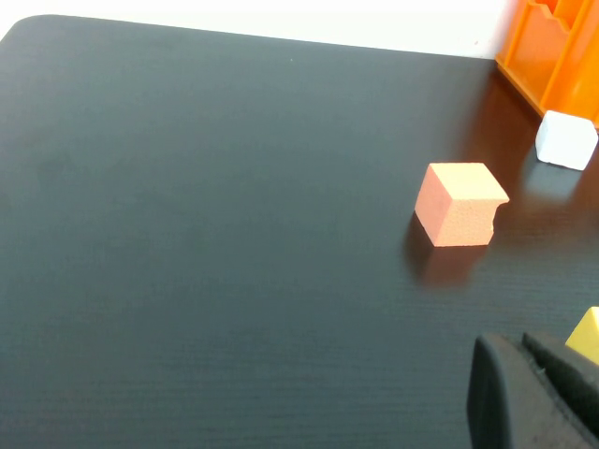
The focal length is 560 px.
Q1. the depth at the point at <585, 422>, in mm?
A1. 84 millimeters

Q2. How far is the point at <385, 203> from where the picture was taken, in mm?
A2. 372 millimeters

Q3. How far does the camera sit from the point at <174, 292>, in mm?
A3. 289 millimeters

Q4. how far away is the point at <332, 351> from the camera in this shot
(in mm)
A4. 272 millimeters

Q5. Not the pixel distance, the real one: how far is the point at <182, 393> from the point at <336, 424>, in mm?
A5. 68 millimeters

